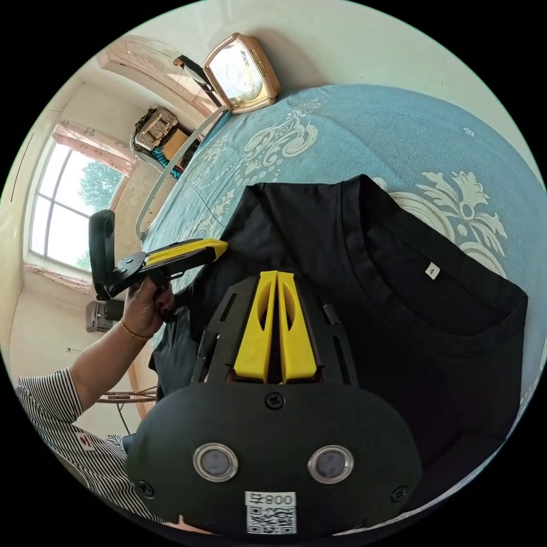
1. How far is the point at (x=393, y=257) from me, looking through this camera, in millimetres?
128 millimetres.
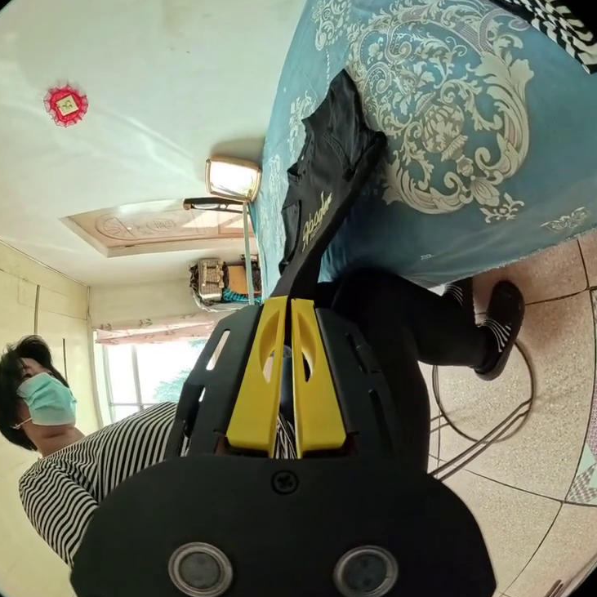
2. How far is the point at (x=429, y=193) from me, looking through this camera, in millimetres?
232 millimetres.
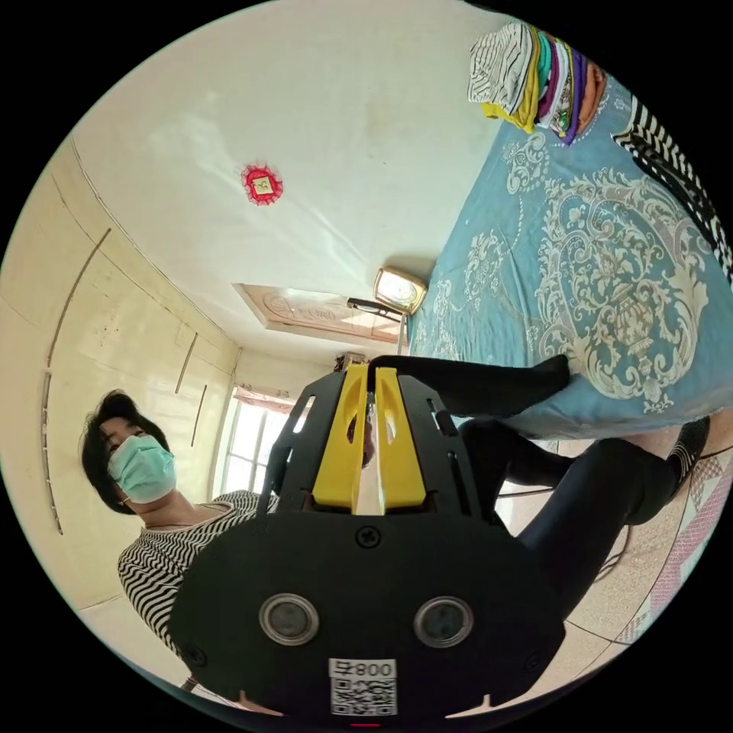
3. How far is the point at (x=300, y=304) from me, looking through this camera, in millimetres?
2161 millimetres.
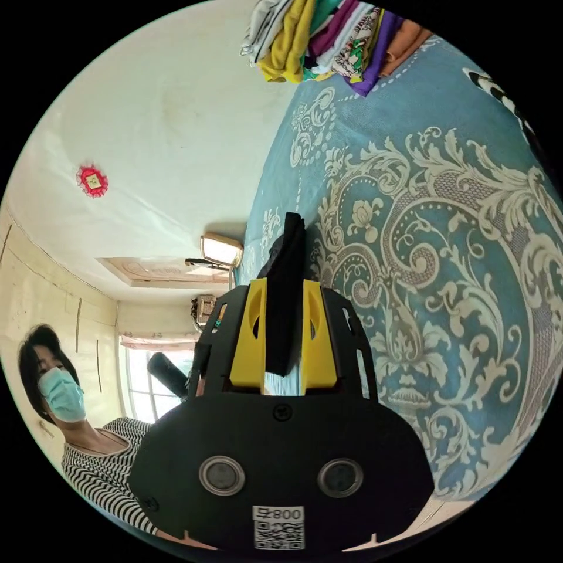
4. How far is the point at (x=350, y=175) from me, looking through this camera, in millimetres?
179 millimetres.
